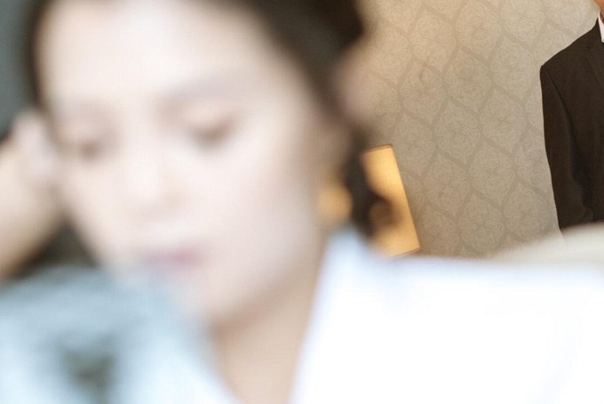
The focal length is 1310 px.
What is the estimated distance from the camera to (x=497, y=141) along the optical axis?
10.2 ft

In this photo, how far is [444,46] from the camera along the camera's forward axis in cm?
289

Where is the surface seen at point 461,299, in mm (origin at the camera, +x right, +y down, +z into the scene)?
(95, 58, 779)

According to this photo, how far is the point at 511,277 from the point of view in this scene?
31.3 inches

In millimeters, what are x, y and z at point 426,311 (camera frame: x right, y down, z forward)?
(75, 65, 778)

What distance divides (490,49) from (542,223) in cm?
45

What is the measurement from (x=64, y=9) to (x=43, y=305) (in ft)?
0.58

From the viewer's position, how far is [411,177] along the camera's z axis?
2.88 meters

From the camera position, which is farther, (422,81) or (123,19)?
(422,81)

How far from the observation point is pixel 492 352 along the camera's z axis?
760 mm

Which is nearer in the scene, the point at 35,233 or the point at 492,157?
the point at 35,233

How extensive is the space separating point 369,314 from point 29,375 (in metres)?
0.20

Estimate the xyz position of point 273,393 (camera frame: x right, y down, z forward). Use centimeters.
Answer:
(-2, 11, 77)

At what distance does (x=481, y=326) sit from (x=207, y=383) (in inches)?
6.5

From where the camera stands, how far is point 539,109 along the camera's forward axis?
3118 mm

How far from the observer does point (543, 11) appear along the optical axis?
312cm

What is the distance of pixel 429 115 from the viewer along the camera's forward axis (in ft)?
9.50

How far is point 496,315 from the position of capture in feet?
2.53

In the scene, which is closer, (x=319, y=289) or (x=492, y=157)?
(x=319, y=289)

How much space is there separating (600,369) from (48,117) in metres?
0.36

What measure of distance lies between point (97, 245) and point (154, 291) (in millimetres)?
48
